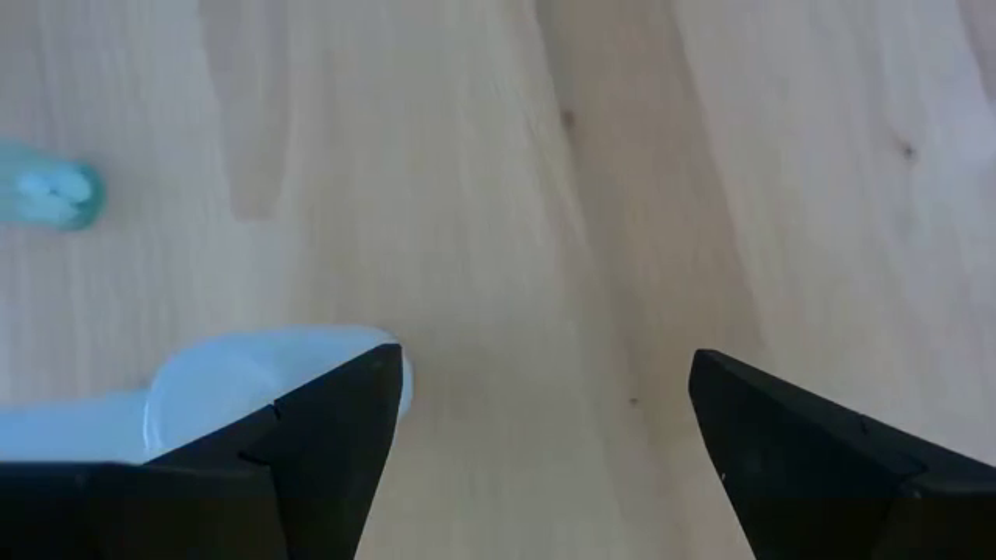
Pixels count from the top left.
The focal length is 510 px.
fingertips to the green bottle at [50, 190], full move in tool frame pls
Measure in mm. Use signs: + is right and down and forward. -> -144, -31, 51
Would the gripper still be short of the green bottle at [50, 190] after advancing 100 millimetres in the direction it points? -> No.
